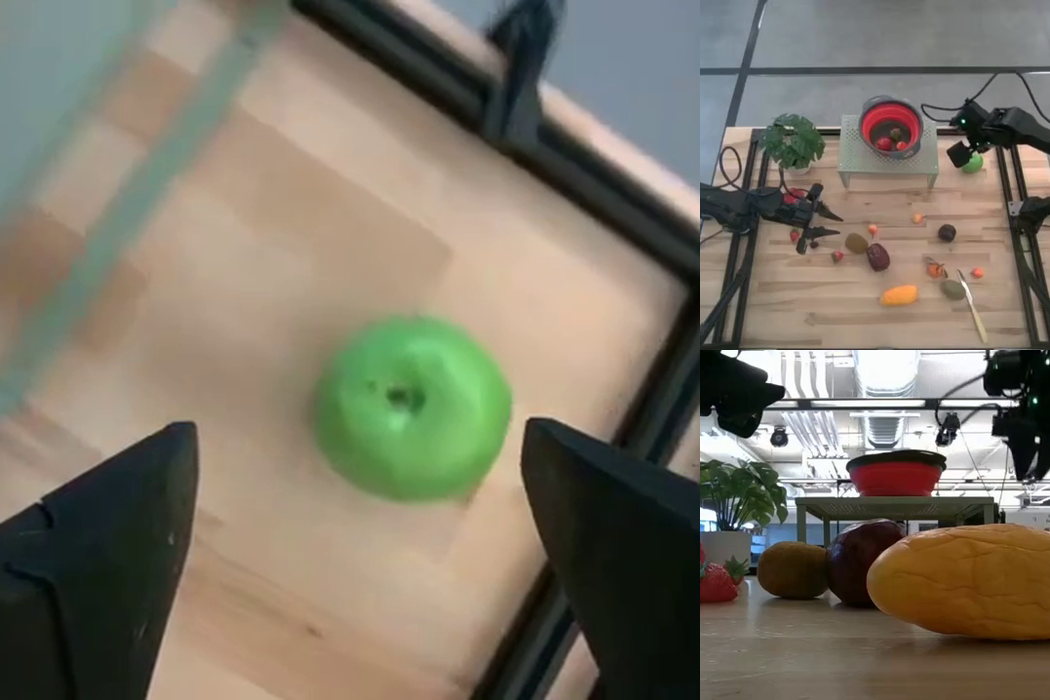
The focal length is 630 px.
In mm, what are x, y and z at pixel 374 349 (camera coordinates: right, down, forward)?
(8, 0, 234)

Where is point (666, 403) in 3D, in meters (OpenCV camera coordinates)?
(0.151, 0.026, 0.312)

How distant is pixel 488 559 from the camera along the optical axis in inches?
12.09

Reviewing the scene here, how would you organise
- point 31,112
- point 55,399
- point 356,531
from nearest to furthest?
point 31,112, point 55,399, point 356,531

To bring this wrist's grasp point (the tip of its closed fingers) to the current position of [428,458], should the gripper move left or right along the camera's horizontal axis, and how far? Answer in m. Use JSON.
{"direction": "right", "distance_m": 0.023}

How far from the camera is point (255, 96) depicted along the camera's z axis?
11.26 inches

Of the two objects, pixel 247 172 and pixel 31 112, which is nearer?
pixel 31 112

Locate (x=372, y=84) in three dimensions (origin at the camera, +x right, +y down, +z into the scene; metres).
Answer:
(0.010, -0.125, 0.298)

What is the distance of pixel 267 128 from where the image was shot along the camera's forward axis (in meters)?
0.287

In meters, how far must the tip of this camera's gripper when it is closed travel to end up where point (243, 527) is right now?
0.192

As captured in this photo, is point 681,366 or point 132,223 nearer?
point 132,223

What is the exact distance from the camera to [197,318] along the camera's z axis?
0.280m

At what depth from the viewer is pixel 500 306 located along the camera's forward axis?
310 mm

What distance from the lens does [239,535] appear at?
283mm

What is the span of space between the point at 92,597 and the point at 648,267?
0.322 m

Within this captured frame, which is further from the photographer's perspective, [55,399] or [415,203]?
[415,203]

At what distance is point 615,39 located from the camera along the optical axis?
119.5cm

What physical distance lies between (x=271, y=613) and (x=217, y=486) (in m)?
0.063

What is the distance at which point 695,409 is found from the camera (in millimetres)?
314

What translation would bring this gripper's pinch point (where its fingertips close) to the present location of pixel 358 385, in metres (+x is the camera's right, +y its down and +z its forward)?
(-0.002, -0.005, 0.120)

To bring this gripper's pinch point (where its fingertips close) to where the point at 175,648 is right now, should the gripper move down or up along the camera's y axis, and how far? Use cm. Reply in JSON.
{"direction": "down", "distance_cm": 11.4}

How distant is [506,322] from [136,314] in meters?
0.173

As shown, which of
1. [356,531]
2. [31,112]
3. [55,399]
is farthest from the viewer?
[356,531]

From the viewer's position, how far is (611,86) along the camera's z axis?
1191 mm

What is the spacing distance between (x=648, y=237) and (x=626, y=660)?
27.3 cm

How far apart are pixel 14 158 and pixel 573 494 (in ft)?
0.440

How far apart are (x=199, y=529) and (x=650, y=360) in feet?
0.769
